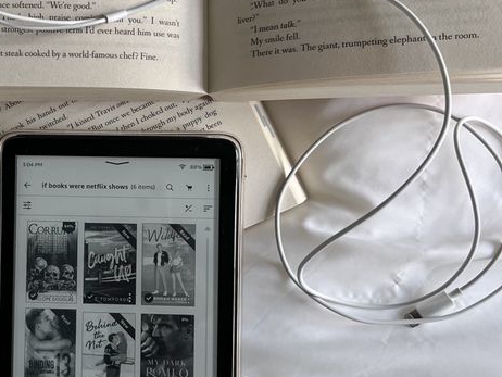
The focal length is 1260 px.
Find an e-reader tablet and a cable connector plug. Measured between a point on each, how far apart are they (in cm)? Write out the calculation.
E-reader tablet: at (115, 312), depth ≈ 60.9 cm
Cable connector plug: at (434, 306), depth ≈ 60.0 cm
Gap in the image plane ≈ 15.1 cm
Depth gap = 60.9 - 60.0 = 0.9 cm
Straight-line distance = √(gap in the image plane² + depth gap²) = √(15.1² + 0.9²) = 15.1 cm
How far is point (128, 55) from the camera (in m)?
0.580
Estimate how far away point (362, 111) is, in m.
0.615
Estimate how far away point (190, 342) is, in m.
0.606
